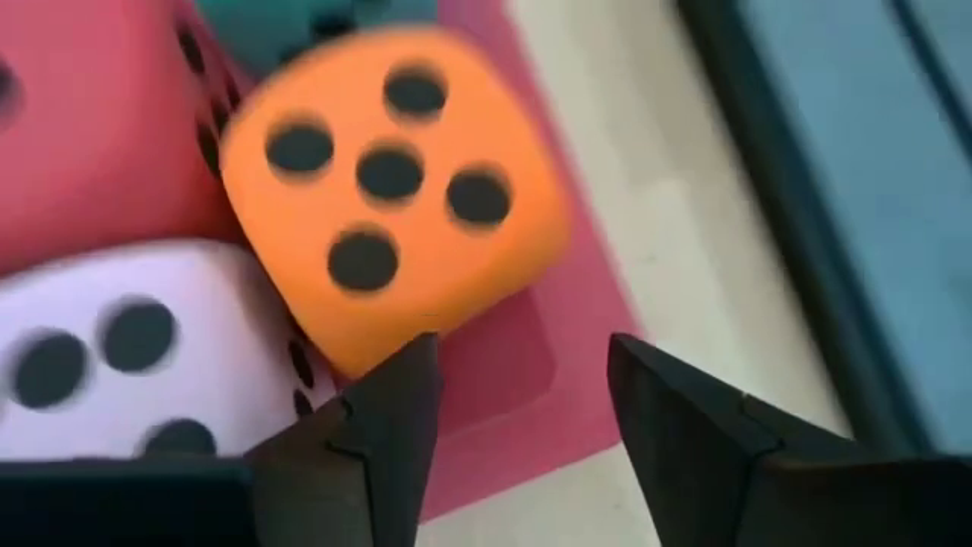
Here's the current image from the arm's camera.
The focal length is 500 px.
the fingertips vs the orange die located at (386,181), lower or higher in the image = Lower.
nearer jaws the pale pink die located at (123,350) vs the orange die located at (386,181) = The orange die.
